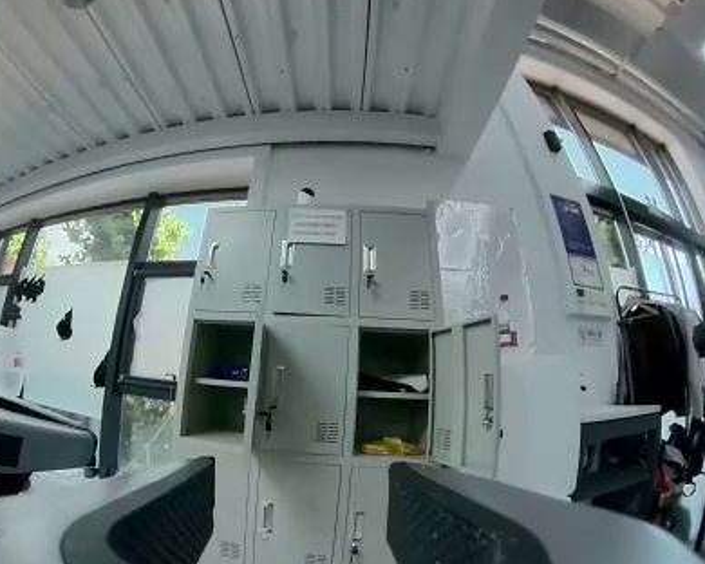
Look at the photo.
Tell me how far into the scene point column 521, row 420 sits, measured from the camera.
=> 76.7 cm
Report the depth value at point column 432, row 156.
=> 178.0 cm
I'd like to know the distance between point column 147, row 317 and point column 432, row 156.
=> 220.9 cm
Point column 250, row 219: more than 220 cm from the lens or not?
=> no
